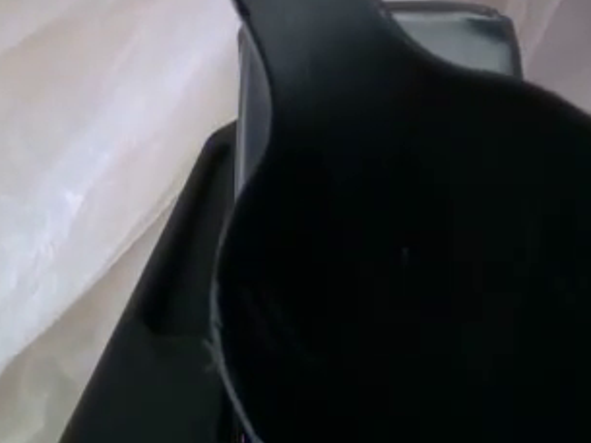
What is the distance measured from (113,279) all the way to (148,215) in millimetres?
21

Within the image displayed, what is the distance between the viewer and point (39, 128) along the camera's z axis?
0.146 m

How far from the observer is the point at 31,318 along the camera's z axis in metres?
0.165

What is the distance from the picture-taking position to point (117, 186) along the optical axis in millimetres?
160

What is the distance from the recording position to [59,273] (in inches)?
6.40

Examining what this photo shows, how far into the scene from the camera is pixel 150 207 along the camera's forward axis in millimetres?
161

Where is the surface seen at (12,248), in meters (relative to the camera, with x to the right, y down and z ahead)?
(-0.070, 0.007, 0.156)

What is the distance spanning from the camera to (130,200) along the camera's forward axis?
162 millimetres

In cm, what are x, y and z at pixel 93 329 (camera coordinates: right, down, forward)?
(-5.3, 2.9, 17.0)

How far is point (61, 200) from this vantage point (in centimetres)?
15.6

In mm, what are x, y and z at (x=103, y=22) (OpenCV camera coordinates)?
(-43, -45, 140)

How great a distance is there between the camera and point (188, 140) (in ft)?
0.532

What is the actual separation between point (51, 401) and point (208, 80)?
94 millimetres

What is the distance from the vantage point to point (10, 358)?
168mm

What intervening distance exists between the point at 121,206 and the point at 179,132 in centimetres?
2.4
